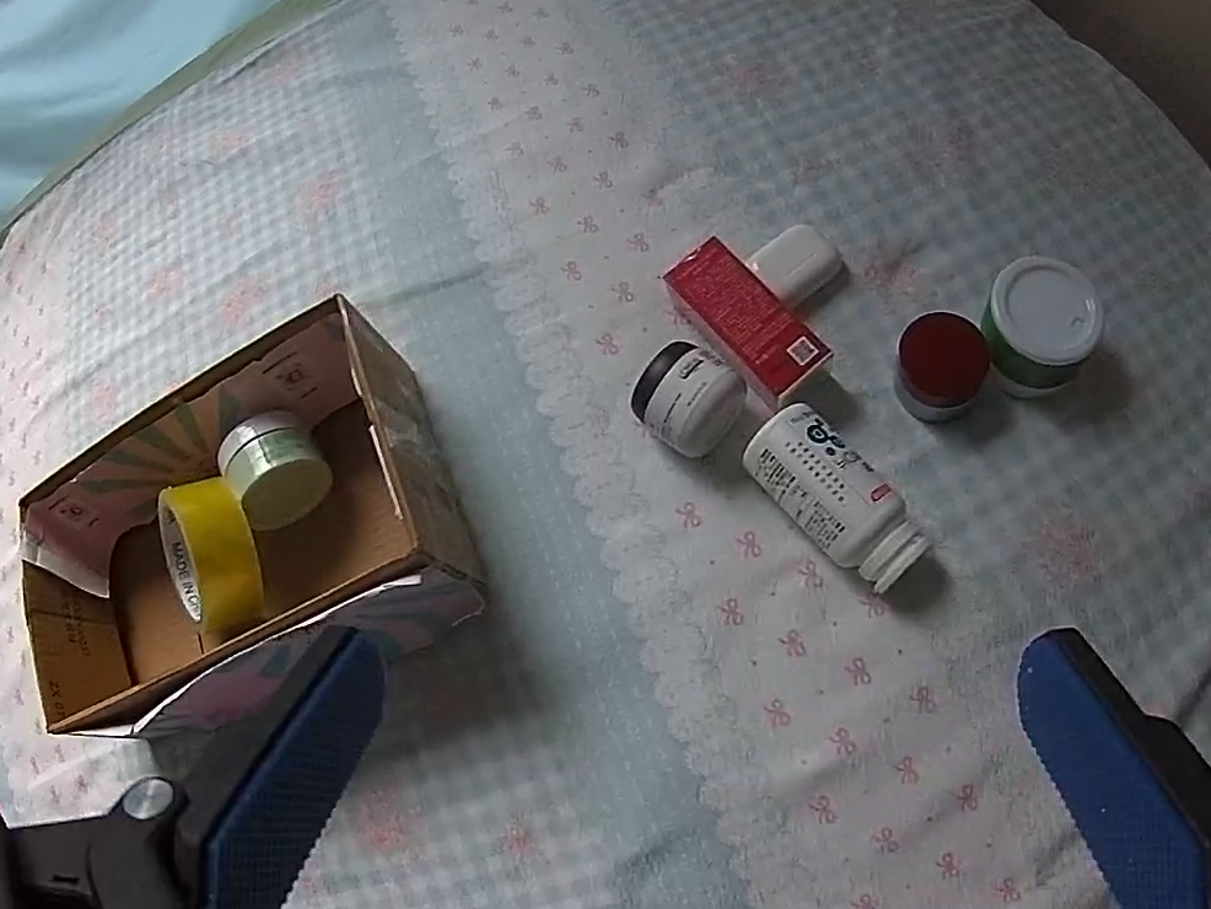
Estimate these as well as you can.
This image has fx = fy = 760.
How wide is the small jar at (690, 394), for grasping purposes?
5.6 centimeters
Give me the depth of the cardboard box at (82, 577).
40.4 centimeters
